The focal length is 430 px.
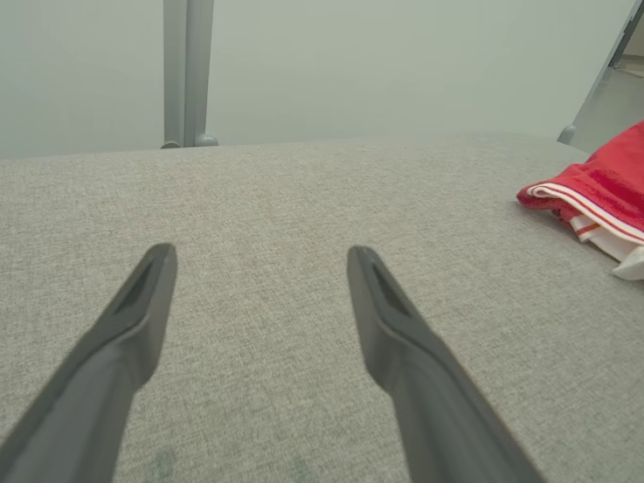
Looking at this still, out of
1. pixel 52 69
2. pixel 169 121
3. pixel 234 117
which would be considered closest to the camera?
pixel 52 69

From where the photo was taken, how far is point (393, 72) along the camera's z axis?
2.641 ft

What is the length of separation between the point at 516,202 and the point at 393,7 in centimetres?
51.3

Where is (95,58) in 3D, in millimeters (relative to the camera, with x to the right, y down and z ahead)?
(-297, -245, 518)

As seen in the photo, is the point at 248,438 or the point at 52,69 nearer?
the point at 248,438

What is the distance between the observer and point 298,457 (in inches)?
5.79

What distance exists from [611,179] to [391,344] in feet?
1.03

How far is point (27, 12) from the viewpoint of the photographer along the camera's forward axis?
449mm

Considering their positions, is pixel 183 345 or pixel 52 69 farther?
pixel 52 69

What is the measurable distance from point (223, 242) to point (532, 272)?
0.19m

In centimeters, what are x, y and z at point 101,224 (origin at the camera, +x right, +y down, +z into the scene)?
(-12.3, -0.9, 22.3)

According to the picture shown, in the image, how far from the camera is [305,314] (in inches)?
7.94

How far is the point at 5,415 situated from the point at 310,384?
0.365ft

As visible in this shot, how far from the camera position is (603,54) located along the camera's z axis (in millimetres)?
1087

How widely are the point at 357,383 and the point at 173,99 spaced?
0.56 meters

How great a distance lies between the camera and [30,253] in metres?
0.19

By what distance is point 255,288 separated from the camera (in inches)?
8.17

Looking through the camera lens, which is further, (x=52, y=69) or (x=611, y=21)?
(x=611, y=21)

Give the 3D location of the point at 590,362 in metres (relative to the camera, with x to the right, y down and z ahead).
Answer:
(0.128, 0.058, 0.226)

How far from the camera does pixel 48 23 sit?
1.530 feet

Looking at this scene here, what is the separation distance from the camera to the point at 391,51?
30.53 inches

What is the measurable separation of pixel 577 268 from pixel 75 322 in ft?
0.96

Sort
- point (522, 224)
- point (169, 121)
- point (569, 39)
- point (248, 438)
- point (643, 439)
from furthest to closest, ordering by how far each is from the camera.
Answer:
1. point (569, 39)
2. point (169, 121)
3. point (522, 224)
4. point (643, 439)
5. point (248, 438)
